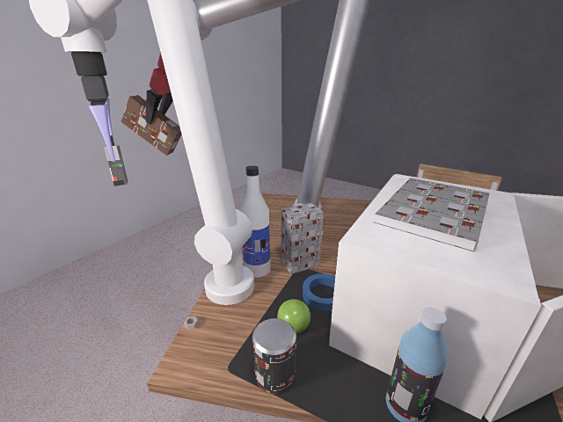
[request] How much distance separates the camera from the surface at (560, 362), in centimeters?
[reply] 45.2 cm
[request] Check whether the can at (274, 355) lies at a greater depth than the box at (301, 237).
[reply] No
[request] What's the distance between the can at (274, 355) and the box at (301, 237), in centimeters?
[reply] 34.7 cm
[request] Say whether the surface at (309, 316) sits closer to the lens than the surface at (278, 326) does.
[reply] No
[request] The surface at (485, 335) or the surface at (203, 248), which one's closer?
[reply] The surface at (485, 335)
